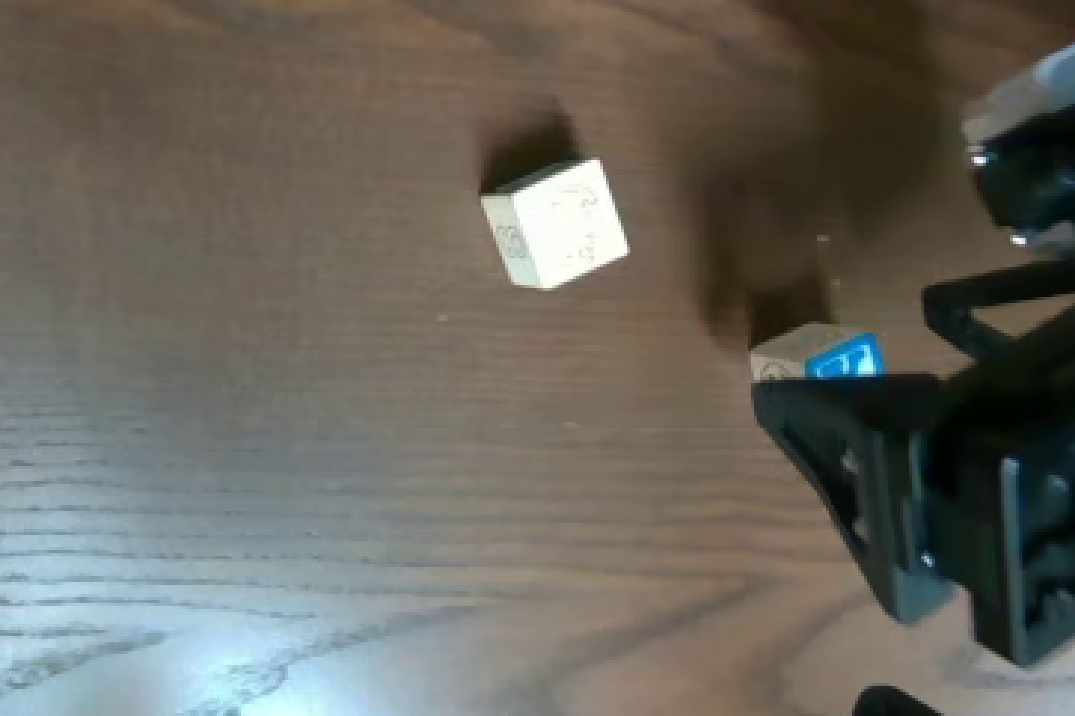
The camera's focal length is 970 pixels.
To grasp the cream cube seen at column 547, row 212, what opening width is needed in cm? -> 3.5 cm
